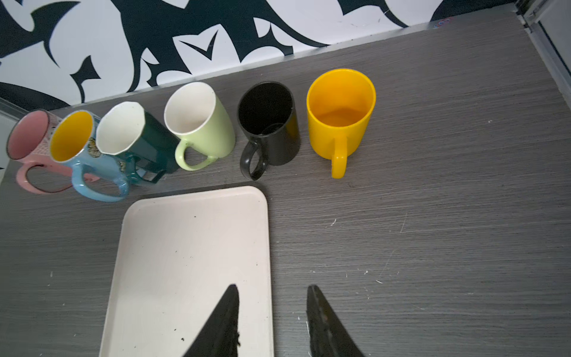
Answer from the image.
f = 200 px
If the robot pushed the yellow mug at 342,94 sideways toward the handle at 252,146, would it push to the left or right, as seen by the camera?
left
If the image were flipped left-to-right, on which side of the yellow mug at 342,94 would the handle at 252,146 be, left or right?
right
